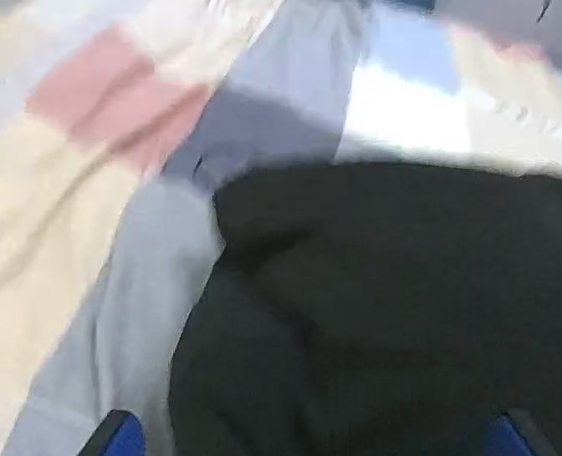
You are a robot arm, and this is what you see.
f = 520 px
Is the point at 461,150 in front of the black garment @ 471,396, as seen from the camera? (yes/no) No
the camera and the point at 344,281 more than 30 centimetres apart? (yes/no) No
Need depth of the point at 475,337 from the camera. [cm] About 20.1 centimetres
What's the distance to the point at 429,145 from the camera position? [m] About 0.586 metres
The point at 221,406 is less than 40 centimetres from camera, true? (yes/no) Yes
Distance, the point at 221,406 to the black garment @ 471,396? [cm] About 9.9 centimetres
